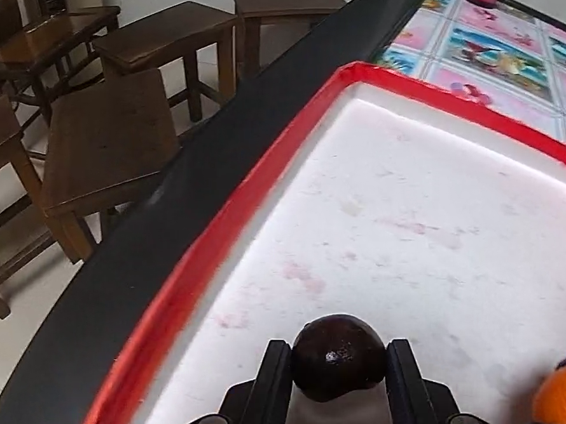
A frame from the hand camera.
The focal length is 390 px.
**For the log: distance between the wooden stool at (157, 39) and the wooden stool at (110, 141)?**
The vector from the wooden stool at (157, 39) to the wooden stool at (110, 141) has a length of 43.9 cm.

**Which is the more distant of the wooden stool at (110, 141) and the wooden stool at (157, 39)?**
Measured from the camera, the farther of the wooden stool at (110, 141) and the wooden stool at (157, 39) is the wooden stool at (157, 39).

